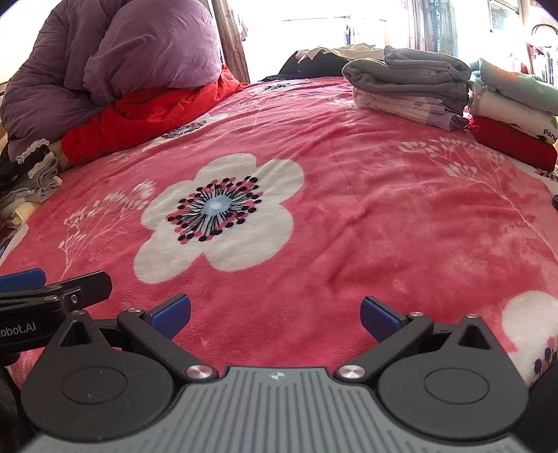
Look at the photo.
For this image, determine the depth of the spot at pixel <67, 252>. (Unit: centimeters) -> approximately 30 centimeters
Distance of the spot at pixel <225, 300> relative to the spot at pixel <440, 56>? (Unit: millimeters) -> approximately 534 millimeters
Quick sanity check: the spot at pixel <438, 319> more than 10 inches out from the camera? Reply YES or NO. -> NO
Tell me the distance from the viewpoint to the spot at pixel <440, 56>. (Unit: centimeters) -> approximately 32 centimeters
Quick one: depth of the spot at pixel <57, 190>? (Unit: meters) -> approximately 0.49 meters
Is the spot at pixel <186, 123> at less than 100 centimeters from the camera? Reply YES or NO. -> YES
